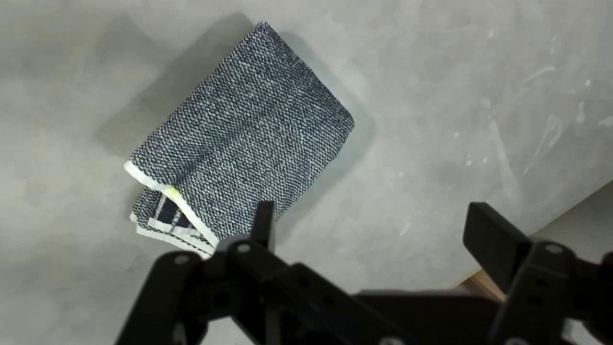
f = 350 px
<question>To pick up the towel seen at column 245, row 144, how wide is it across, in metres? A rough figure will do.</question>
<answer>0.18m.</answer>
